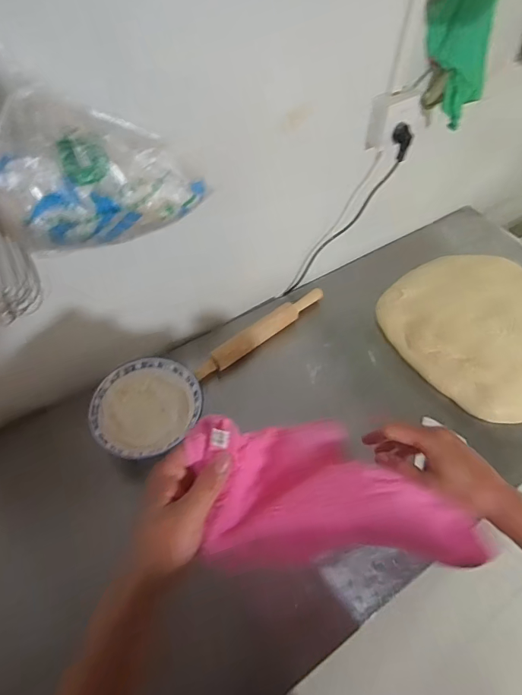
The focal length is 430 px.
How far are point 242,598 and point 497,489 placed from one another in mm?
404

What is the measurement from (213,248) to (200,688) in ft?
2.284

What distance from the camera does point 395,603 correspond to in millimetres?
1551

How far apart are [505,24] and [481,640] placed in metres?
1.861

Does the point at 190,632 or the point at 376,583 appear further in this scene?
the point at 376,583

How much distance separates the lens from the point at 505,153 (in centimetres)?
129.3

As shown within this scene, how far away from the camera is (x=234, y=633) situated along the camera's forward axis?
2.029 feet

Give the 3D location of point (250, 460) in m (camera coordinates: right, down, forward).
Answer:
(-0.010, 0.110, 0.423)

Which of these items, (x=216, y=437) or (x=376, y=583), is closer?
(x=216, y=437)

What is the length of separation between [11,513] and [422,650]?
1450 millimetres

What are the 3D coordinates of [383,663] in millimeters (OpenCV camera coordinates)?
(421, 1086, 1515)

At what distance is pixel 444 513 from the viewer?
1.329 ft

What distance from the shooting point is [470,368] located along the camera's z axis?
2.797ft

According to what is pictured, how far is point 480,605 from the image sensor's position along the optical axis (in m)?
1.477

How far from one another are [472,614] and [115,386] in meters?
1.468

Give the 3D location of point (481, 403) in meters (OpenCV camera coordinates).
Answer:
(0.424, 0.107, 0.830)

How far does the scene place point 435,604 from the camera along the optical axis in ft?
5.016

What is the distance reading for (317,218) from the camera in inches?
35.67

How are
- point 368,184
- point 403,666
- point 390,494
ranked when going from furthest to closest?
point 403,666
point 368,184
point 390,494

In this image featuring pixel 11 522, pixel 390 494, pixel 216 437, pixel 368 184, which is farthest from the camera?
pixel 368 184

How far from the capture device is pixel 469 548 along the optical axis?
15.26 inches

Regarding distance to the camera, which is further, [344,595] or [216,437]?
[344,595]

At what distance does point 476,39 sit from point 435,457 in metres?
0.713
